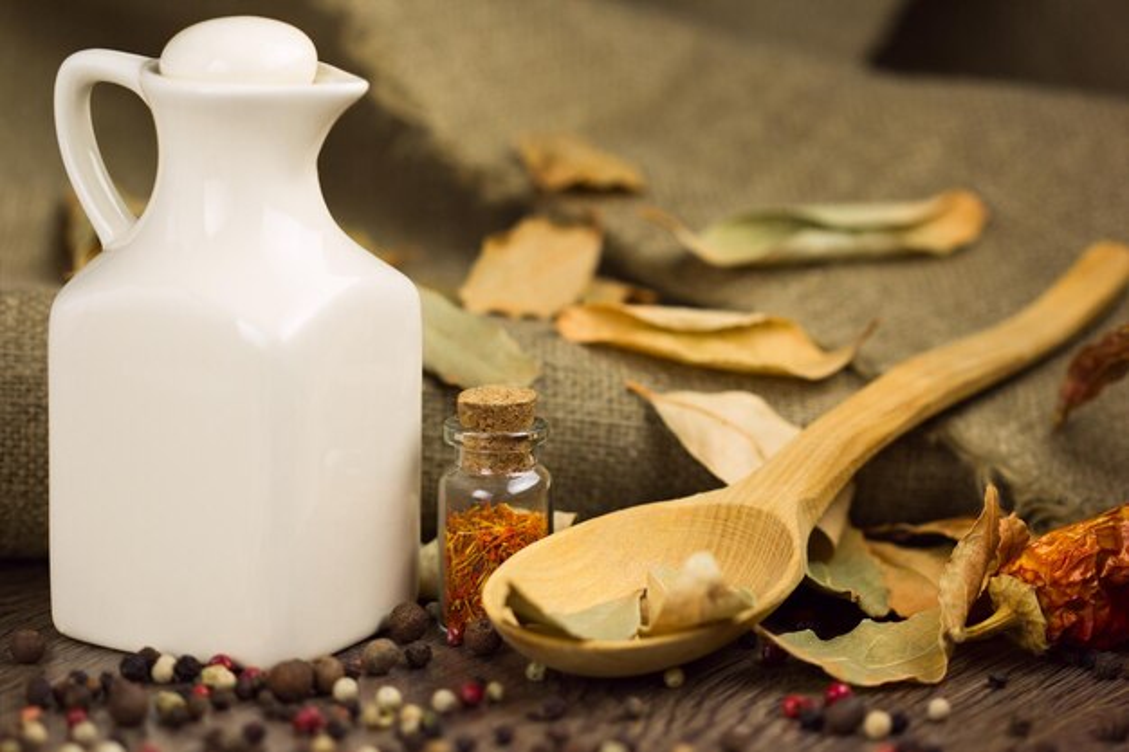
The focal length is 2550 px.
1. Please report the distance between the lens and the white ceramic jug. Use cm. Return JSON.
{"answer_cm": 46.5}
2. Depth estimate for the cork stopper, please. Use cm. Return JSON.
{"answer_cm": 49.3}
3. The spot at (935, 444) from the cork stopper located at (496, 408), distance, in cm? Return JSON.
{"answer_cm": 11.9}
4. Camera distance of the small glass bottle, in cm? Return JSON.
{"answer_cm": 50.4}
5. What is the distance between the white jug lid located at (240, 53) and the small glass bottle located at (489, 495), measured point to point, in cm? Return JSON.
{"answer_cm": 10.1}
